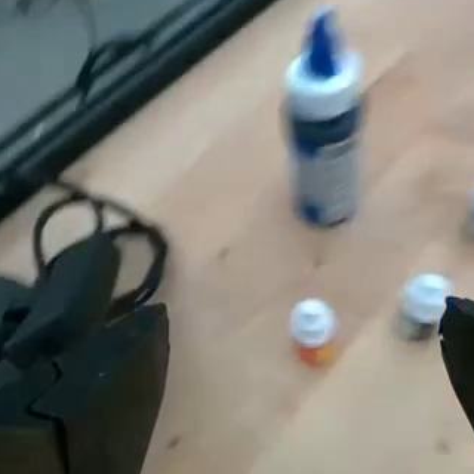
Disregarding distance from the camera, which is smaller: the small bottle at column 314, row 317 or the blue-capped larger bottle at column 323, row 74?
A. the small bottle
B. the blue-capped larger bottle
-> A
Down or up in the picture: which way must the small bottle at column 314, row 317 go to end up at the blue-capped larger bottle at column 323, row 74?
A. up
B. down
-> A
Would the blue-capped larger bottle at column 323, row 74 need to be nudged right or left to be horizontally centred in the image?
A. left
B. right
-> A
